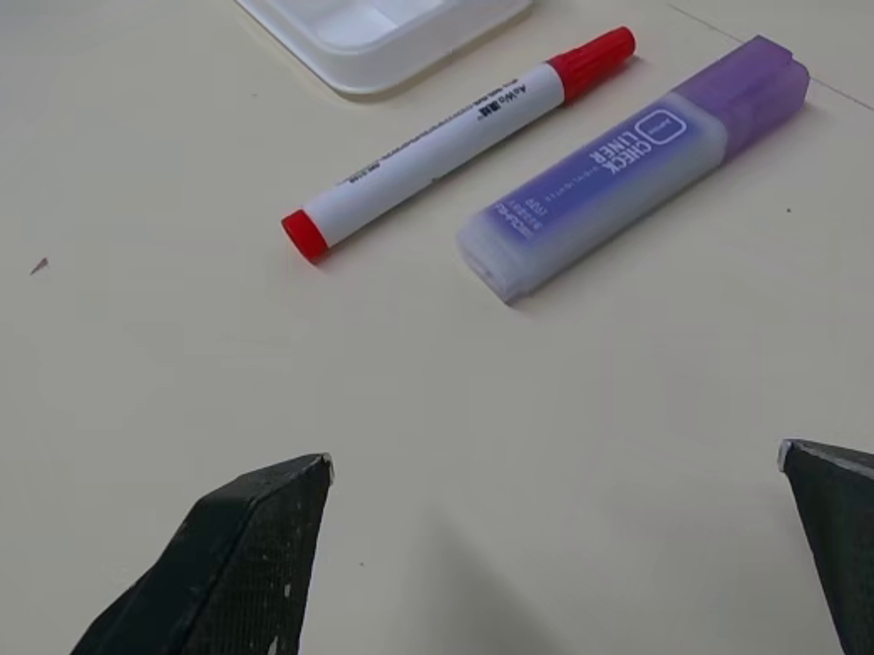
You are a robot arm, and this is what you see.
Compare the purple highlighter with the red marker: which one is closer to the camera? The purple highlighter.
Not the length, the width: how wide is the red marker in m? 0.014m.
To grasp the purple highlighter, what opening width is needed in m? 0.026m.
